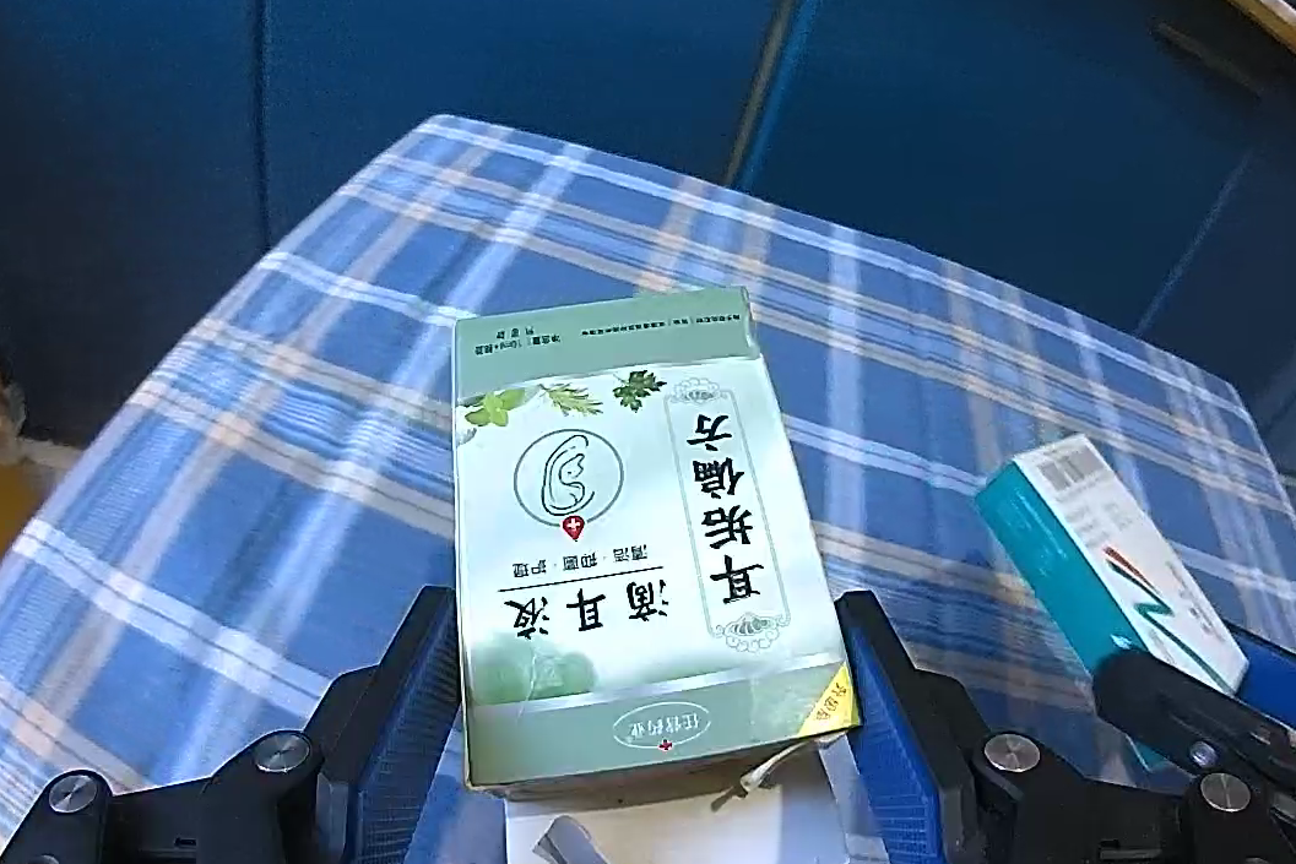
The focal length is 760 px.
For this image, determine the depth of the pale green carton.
Around 106 mm.
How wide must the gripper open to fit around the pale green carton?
Around 55 mm.
